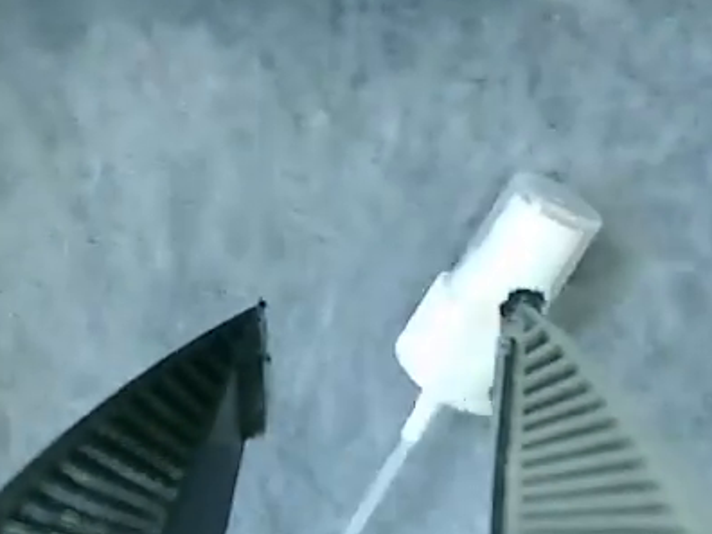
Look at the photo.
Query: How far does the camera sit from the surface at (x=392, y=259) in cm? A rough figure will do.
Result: Roughly 17 cm
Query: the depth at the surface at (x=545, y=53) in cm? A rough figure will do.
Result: Roughly 14 cm
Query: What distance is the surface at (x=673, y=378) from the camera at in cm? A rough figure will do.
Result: Roughly 16 cm
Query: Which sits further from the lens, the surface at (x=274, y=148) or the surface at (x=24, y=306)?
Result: The surface at (x=24, y=306)
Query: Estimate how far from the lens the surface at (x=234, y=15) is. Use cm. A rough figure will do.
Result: Roughly 16 cm
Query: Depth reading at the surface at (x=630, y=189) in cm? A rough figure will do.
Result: Roughly 15 cm
